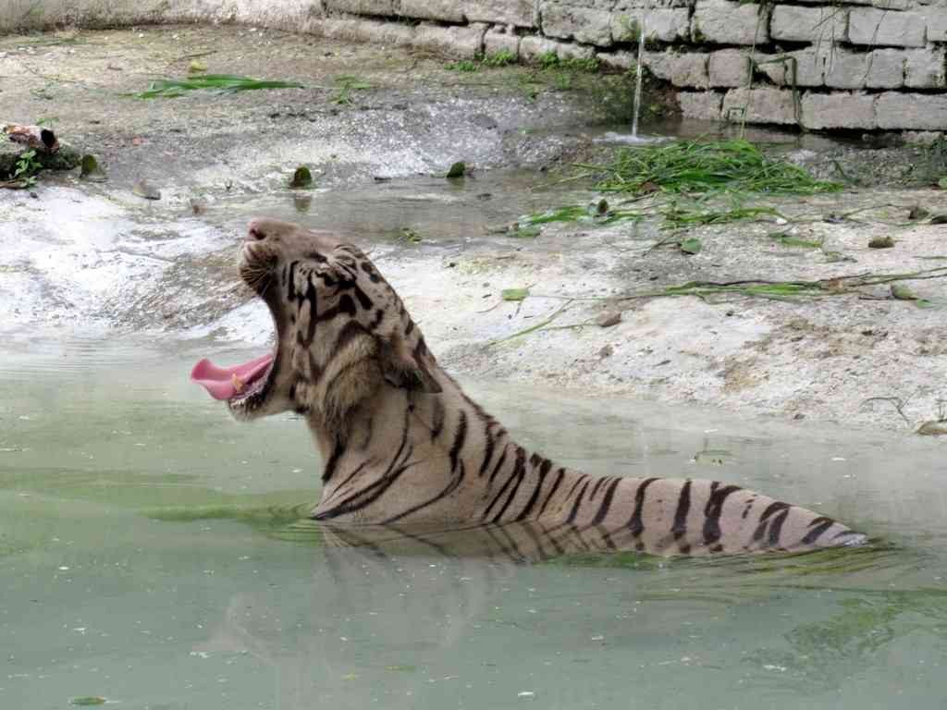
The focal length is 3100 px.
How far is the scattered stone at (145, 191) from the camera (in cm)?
1815.6
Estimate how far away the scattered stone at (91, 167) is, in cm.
1815.6
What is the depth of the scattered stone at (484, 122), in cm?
2203.1
